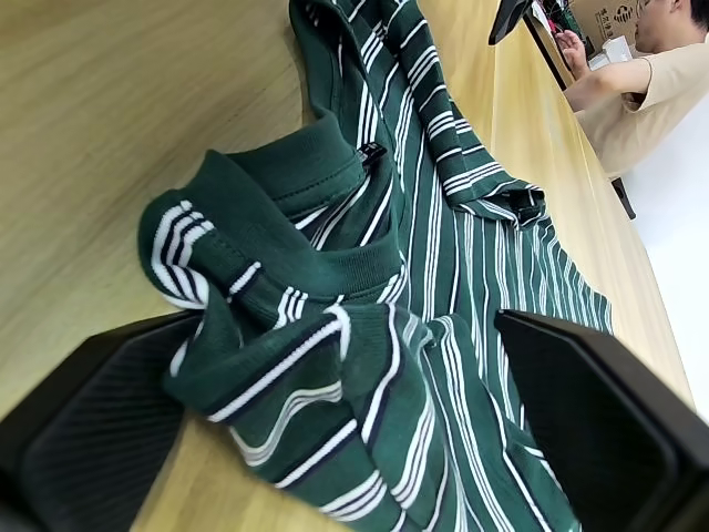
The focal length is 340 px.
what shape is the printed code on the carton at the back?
Roughly square
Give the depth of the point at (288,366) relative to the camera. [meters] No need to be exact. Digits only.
0.08
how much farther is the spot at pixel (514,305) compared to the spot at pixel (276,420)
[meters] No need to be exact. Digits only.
0.16
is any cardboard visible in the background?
Yes, there's a brown cardboard box near the top right.
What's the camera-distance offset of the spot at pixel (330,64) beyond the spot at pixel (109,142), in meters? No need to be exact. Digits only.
0.07
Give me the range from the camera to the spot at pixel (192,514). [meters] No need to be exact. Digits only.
0.09
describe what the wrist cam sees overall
A dark green garment with white and navy stripes lies crumpled on a light wood tabletop, between two black gripper fingers. In the top right corner, a person in a beige short-sleeved top is at the far side of the table, with a cardboard box nearby.
